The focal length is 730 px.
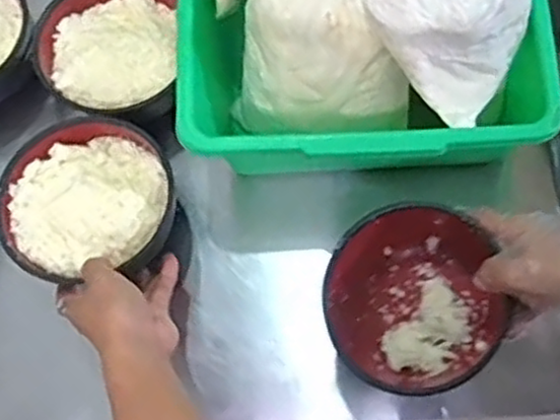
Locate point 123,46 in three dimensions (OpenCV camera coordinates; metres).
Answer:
(-0.138, -0.148, 0.677)

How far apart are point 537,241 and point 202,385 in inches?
12.39

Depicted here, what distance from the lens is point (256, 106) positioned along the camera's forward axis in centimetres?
63.7

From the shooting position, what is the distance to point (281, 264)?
0.656 meters

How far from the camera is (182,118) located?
581mm

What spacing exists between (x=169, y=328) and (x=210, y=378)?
112 mm

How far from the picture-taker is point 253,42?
1.999 ft

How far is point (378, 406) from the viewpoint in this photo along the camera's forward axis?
0.621 meters

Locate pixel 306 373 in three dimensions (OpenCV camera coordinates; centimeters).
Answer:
(2.5, 14.1, 63.5)

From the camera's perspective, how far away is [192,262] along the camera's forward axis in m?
0.680

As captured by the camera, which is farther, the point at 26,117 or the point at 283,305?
the point at 26,117

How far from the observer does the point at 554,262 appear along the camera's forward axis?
0.462 metres

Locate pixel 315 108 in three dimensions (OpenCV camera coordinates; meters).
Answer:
(0.030, -0.085, 0.603)

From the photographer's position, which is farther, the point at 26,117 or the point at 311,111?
the point at 26,117

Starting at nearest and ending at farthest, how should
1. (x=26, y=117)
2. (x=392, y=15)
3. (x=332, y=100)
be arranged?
(x=392, y=15), (x=332, y=100), (x=26, y=117)

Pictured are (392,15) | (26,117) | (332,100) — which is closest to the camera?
(392,15)

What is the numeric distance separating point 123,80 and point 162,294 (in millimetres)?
200

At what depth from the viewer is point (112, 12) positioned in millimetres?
703

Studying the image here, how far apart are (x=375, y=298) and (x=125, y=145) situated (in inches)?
10.12

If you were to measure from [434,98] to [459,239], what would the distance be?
0.123m

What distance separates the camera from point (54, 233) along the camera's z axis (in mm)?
639

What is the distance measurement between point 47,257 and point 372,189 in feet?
0.935
